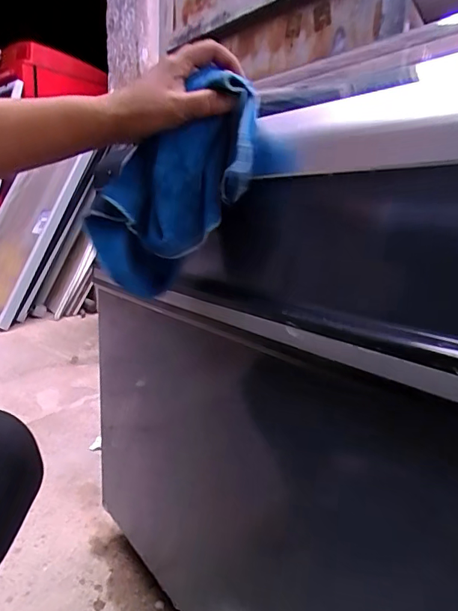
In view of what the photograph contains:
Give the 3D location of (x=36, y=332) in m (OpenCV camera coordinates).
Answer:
(-0.817, 0.114, 1.835)

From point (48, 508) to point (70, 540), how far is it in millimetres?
113

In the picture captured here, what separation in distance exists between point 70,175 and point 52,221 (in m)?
0.233

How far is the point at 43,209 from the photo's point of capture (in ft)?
6.349

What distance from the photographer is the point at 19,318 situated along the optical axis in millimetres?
1931

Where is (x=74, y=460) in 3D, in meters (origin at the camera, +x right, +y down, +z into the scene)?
(-0.387, 0.390, 1.081)

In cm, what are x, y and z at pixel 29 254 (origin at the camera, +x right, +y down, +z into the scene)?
(-91.9, -23.7, 198.8)

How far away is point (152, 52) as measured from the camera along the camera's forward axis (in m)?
1.982

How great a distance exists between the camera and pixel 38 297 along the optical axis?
2.043m

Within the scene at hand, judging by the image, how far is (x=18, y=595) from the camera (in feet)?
2.343

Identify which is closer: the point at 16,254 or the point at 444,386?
the point at 444,386

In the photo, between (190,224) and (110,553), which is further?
(110,553)

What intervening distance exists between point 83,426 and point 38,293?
0.978m

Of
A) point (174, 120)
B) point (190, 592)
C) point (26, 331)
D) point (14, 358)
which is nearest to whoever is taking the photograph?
point (174, 120)

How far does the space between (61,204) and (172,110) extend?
1.667 m

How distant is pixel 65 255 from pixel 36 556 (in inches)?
56.89

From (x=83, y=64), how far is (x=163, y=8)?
535 mm

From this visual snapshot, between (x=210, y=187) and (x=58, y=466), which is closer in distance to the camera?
(x=210, y=187)

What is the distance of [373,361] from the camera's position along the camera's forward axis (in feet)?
1.061

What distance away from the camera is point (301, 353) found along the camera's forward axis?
0.388 m

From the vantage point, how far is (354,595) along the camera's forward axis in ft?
2.315

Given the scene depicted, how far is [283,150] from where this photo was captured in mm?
397

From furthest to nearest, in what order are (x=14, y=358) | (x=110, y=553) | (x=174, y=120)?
(x=14, y=358) > (x=110, y=553) > (x=174, y=120)
